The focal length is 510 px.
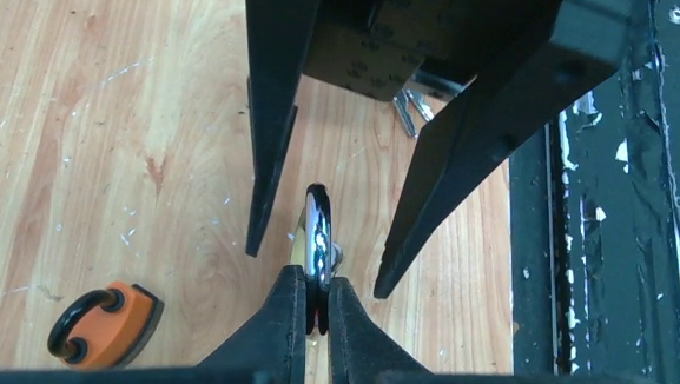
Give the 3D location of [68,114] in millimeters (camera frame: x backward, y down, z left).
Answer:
(-296, -45, 159)

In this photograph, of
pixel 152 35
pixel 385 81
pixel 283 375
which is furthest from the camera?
pixel 152 35

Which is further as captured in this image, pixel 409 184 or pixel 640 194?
pixel 640 194

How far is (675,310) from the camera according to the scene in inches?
10.96

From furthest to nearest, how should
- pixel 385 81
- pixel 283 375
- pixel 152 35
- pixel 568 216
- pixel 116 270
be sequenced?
pixel 152 35 → pixel 568 216 → pixel 116 270 → pixel 385 81 → pixel 283 375

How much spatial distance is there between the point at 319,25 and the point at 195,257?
15.3cm

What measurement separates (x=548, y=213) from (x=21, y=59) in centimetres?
32.8

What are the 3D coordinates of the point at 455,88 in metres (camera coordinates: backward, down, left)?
(-0.204, -0.040, -0.045)

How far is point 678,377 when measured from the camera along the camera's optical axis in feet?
0.874

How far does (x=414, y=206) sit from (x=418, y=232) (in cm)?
1.0

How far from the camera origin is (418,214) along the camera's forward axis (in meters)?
0.177

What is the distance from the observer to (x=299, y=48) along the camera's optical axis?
0.477ft

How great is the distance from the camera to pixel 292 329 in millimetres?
98

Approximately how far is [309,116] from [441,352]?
153 millimetres

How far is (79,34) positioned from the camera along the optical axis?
1.031ft

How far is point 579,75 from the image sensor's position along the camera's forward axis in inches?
5.29

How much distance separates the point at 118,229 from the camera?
10.82 inches

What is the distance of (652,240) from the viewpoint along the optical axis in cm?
29.1

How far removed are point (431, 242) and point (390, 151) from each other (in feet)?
0.191

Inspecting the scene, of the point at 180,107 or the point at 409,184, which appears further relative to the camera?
the point at 180,107

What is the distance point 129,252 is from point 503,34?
0.217 metres

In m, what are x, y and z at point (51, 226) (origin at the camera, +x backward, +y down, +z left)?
(-0.273, 0.019, 0.159)

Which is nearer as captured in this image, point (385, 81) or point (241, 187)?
point (385, 81)
